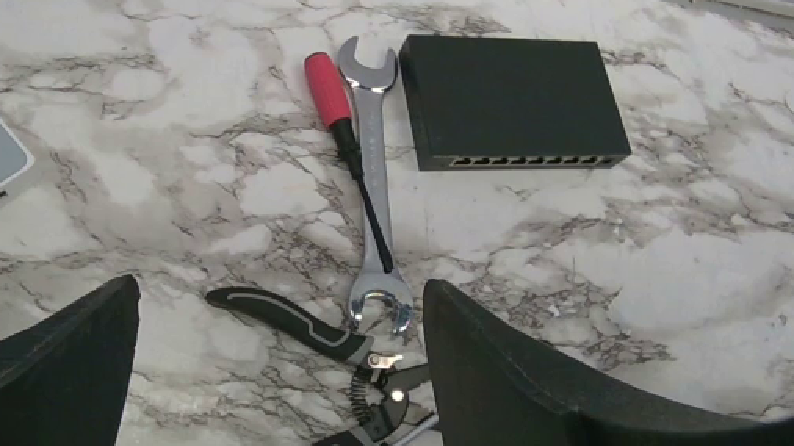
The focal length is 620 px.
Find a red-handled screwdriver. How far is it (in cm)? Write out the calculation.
Pixel: (324, 79)
Opposite edges: (315, 53), (392, 270)
Apparent size = √((392 − 315)² + (270 − 53)²) = 230 px
Physical size ≈ 16.5 cm
Distance from the camera = focal length × physical size / apparent size = 620 × 16.5 / 230 = 44.5 cm
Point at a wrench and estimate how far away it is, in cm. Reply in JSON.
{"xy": [370, 83], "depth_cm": 44.9}
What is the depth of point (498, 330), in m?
0.11
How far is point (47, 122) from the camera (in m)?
0.40
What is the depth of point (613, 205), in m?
0.46
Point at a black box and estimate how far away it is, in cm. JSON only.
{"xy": [492, 102], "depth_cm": 44.1}
